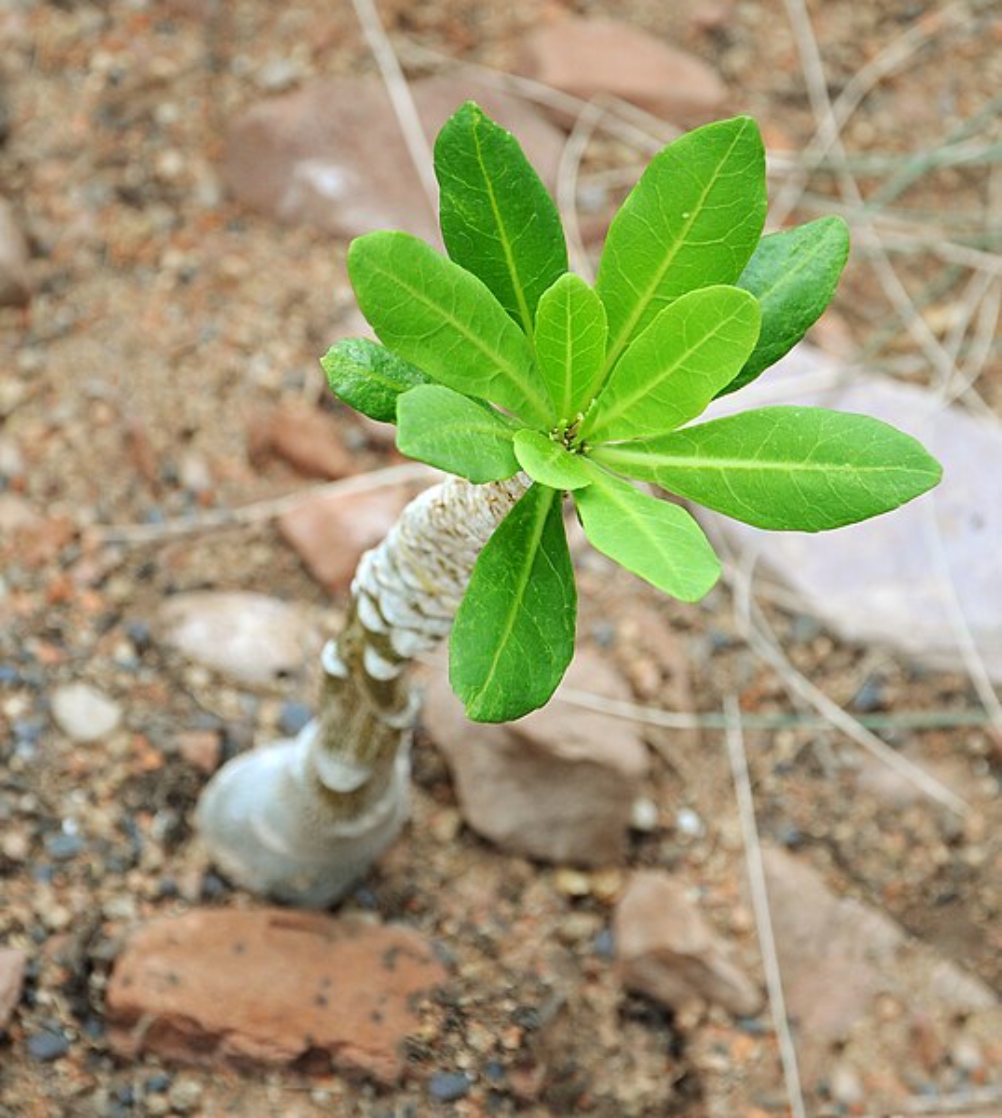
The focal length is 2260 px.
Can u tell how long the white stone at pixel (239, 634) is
3.8 cm.
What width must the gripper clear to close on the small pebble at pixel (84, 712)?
1.6 cm.
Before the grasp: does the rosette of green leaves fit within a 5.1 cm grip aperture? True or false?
False.
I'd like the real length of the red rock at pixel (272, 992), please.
7.0 cm.
